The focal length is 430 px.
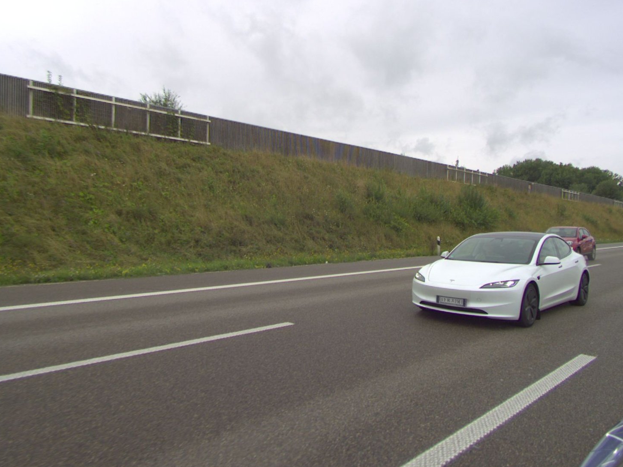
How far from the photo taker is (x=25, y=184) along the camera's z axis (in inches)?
618

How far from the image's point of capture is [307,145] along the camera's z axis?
34.2m

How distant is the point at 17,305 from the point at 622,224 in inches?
3500

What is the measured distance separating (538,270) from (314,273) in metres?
7.02

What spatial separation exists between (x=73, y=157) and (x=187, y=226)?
6266mm

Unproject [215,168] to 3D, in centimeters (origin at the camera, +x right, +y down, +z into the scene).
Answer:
(-557, -365, 2420)

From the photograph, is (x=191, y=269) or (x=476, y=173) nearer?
(x=191, y=269)

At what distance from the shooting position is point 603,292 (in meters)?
10.3

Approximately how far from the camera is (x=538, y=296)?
6888 millimetres

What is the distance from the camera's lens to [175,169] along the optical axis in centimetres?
2194

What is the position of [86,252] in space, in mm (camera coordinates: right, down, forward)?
(-7969, 638, 14506)

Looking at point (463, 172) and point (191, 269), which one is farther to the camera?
point (463, 172)

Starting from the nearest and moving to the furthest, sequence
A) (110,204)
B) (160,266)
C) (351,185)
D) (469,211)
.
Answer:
(160,266), (110,204), (351,185), (469,211)

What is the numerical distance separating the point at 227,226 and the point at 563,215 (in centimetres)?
5629

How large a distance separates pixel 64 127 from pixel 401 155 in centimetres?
3179

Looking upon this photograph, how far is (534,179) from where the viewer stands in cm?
6914

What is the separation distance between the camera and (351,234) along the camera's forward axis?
25.0 meters

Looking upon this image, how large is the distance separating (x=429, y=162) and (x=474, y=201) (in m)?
8.98

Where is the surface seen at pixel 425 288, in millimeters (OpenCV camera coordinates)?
(1987, 920, 7685)

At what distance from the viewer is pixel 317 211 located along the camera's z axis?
84.8ft

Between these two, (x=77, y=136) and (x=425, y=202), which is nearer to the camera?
(x=77, y=136)

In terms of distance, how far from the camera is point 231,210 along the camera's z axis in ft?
68.7

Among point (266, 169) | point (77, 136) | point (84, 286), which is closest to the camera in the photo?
point (84, 286)
